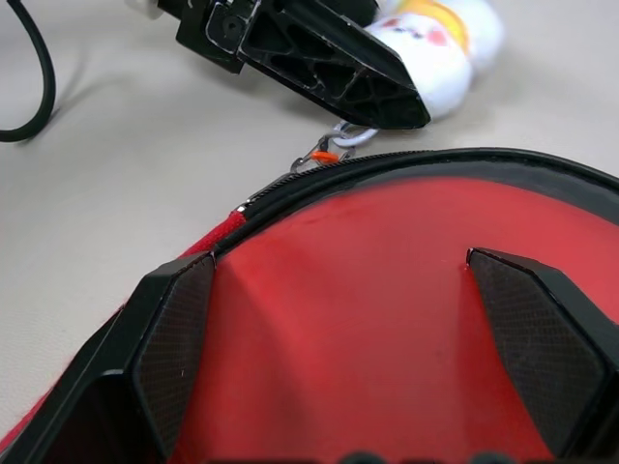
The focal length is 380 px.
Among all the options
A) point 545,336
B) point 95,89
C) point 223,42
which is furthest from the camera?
point 95,89

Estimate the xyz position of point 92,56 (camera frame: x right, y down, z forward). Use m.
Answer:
(-0.115, -0.094, 0.205)

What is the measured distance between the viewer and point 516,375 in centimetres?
7.9

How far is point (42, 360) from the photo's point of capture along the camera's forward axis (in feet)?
0.37

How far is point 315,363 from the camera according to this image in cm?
9.1

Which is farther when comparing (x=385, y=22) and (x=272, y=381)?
(x=385, y=22)

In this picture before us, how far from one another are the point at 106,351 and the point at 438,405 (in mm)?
69

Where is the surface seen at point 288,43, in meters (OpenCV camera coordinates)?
(-0.006, -0.067, 0.136)

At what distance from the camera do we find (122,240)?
5.43 inches

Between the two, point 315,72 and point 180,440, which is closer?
point 180,440

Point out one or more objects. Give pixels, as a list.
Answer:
- paddle [387, 319]

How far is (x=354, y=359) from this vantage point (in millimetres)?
91

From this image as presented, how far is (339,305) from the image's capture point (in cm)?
9.9

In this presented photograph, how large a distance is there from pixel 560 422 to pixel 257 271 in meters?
0.07

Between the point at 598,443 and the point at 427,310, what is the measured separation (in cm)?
4.4

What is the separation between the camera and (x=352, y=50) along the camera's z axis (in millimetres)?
133

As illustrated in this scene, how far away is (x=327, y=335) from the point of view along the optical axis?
3.71 inches

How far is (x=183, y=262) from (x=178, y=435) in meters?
0.04
